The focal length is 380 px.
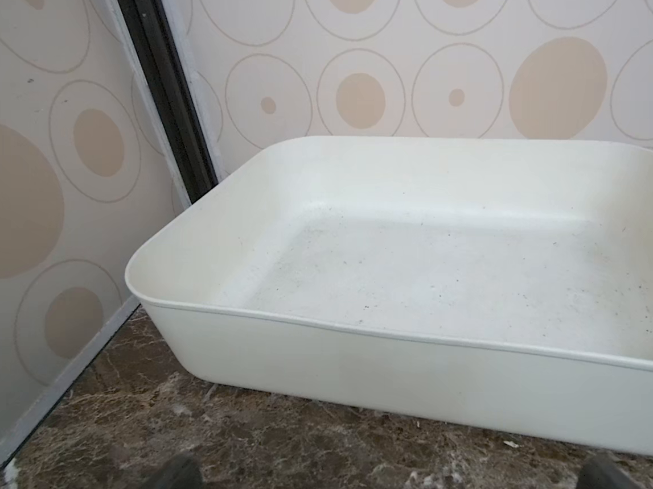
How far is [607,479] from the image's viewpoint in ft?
0.238

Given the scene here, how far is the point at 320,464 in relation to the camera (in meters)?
0.212

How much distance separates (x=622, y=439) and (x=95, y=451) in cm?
29.2

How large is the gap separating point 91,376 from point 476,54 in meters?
0.443

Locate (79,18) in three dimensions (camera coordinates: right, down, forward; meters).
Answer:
(-0.215, -0.189, 0.396)

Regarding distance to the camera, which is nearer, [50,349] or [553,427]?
[553,427]

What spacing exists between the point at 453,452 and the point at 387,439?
3.8cm

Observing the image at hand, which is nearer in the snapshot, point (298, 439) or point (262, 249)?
point (298, 439)

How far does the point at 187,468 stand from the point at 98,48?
43.1 centimetres

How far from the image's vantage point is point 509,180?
0.357 m

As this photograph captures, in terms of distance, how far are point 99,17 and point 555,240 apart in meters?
0.477

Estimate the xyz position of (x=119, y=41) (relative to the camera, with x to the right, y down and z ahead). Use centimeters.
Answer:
(-20.4, -19.3, 44.1)

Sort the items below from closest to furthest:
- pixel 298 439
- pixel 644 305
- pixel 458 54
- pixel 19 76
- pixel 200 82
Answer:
pixel 298 439 → pixel 644 305 → pixel 19 76 → pixel 458 54 → pixel 200 82

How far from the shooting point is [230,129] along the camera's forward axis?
0.511m

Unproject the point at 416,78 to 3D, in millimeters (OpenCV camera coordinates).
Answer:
(105, -176, 431)

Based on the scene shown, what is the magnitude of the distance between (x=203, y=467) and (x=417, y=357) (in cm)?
13.6

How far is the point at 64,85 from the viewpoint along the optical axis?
0.380 metres

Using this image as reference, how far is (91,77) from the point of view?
40.8cm

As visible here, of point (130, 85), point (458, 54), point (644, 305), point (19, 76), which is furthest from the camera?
point (130, 85)

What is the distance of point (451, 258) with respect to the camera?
13.28 inches

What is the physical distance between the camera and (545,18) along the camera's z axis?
1.223ft

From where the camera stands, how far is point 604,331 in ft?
0.791

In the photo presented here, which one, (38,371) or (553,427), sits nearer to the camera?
(553,427)
